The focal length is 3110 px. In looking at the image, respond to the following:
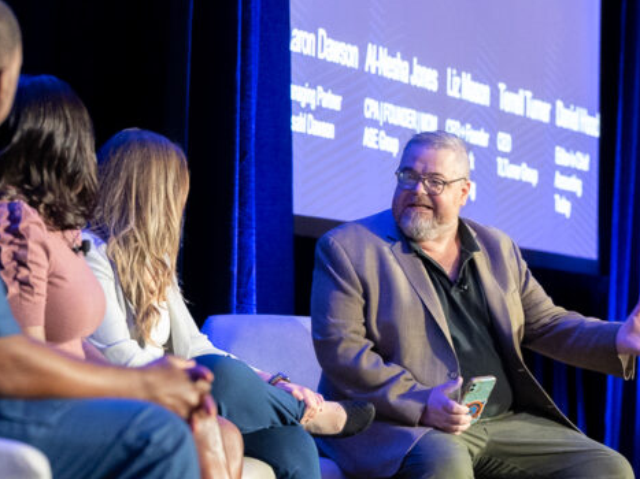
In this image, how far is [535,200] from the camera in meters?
11.6

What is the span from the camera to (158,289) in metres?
6.21

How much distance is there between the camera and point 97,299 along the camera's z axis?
491 centimetres

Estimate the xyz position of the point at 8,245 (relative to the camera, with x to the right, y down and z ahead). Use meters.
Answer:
(-0.47, 0.01, 4.66)

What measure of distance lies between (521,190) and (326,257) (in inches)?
151

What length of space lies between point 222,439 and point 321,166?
3.89m

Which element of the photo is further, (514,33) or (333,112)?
(514,33)

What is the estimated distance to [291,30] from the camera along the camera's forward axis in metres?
9.23

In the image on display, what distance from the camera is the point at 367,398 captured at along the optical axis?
24.0 feet

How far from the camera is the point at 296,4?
9.28 m

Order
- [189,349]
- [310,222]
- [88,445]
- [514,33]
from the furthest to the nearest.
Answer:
1. [514,33]
2. [310,222]
3. [189,349]
4. [88,445]

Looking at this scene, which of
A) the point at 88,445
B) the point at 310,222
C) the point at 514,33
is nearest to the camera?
the point at 88,445

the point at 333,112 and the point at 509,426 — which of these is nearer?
the point at 509,426

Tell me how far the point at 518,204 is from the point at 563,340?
338 cm

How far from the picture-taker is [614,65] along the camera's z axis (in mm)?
13103

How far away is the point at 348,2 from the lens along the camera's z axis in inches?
384

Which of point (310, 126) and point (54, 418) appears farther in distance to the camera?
point (310, 126)

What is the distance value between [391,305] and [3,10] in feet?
12.6

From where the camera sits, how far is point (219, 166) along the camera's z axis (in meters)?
8.90

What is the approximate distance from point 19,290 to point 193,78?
4.46 meters

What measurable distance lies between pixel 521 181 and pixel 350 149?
1.82 m

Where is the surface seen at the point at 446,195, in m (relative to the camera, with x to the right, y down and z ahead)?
(0.31, -0.11, 7.65)

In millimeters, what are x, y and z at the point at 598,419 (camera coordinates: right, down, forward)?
(1158, 751, 12998)
